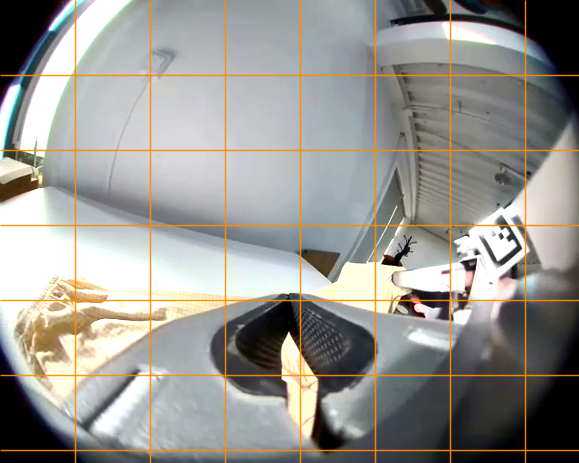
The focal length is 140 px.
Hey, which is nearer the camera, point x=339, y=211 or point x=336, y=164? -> point x=336, y=164
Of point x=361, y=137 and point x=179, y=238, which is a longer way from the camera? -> point x=361, y=137
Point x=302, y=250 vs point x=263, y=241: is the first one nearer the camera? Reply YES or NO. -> NO
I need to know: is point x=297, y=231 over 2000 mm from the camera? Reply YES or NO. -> NO
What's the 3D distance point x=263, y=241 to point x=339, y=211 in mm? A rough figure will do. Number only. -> 663
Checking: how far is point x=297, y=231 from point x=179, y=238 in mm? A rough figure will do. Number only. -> 645
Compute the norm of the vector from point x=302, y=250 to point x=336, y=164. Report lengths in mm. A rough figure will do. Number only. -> 644
